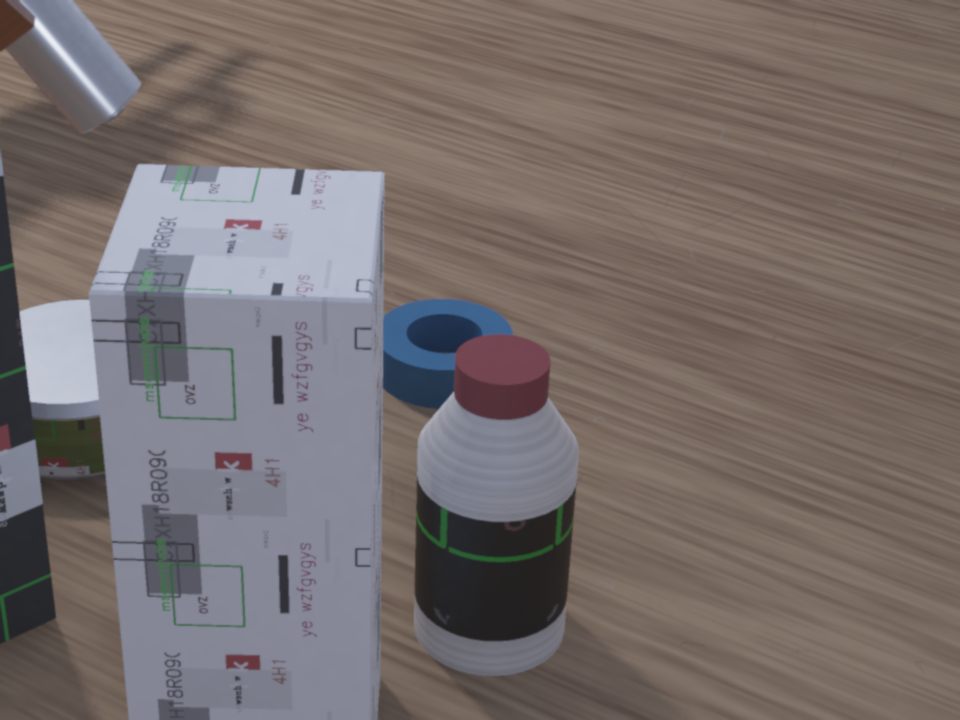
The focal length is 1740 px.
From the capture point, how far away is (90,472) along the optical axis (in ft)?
2.166

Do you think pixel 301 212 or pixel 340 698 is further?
pixel 340 698

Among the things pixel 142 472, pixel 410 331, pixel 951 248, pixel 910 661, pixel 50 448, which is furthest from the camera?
pixel 951 248

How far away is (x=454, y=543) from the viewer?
1.824 ft

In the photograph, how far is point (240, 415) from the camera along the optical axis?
437 mm

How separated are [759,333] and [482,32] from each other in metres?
0.372

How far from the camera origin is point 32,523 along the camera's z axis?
0.571 metres

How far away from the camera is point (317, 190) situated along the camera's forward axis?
46.8 cm

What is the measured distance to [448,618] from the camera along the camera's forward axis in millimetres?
573

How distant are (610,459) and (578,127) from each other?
316 millimetres

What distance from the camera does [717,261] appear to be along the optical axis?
833 millimetres

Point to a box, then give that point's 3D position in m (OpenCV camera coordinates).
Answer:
[245,440], at (-0.059, 0.020, 0.441)

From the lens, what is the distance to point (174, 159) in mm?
905

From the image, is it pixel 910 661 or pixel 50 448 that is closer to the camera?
pixel 910 661

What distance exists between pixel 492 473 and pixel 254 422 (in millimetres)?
121

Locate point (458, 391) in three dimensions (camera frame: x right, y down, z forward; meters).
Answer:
(-0.007, 0.010, 0.545)

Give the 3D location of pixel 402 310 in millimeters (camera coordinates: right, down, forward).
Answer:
(-33, -21, 745)

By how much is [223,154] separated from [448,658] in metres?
0.409
